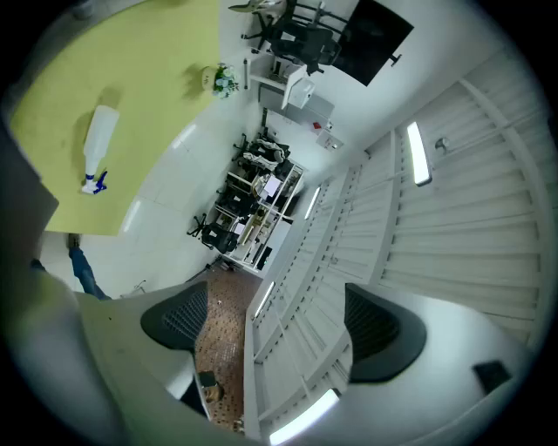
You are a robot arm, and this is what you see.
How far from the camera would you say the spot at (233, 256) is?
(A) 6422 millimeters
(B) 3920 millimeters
B
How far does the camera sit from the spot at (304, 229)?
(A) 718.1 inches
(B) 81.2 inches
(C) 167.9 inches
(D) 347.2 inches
C
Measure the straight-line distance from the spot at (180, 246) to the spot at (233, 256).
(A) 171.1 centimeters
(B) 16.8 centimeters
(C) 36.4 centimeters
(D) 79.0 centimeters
A
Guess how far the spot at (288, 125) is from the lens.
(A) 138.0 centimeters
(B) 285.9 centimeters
B
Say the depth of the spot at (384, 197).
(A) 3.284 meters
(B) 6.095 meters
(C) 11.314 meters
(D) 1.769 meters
D
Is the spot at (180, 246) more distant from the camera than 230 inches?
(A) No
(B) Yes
A
